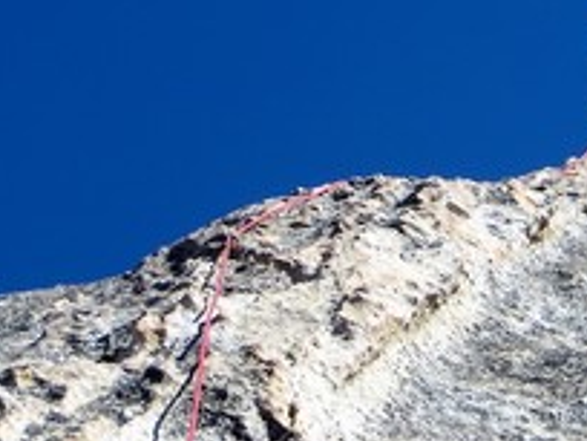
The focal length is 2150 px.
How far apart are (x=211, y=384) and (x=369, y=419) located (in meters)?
0.95

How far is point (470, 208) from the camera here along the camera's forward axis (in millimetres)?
16036

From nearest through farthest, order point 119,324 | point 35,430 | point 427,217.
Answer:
point 35,430
point 119,324
point 427,217

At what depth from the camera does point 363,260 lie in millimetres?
14327

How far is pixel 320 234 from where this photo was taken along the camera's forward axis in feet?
49.9

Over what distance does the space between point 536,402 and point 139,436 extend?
2560 millimetres

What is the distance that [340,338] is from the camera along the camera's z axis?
1279 cm

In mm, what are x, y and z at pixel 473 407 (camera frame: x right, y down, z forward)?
(1043, 1085, 12419)

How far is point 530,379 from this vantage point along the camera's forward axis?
13.0 metres

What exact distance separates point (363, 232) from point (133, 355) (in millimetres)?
3211

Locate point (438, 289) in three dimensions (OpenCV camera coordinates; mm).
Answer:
(952, 453, 14047)

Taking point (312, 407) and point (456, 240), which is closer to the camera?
point (312, 407)

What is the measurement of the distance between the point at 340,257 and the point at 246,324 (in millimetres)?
1575

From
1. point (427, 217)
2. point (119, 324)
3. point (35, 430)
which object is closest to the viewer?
point (35, 430)

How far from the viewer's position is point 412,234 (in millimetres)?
15040

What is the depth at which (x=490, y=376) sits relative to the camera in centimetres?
1309

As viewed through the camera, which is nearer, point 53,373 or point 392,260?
point 53,373

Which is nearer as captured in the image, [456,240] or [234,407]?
[234,407]

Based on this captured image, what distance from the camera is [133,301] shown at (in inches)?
544

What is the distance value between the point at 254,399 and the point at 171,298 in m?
1.87

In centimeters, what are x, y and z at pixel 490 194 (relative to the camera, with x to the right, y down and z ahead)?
(154, -20, 1675)

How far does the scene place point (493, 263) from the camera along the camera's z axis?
49.2 feet

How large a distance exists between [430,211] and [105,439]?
16.7 ft
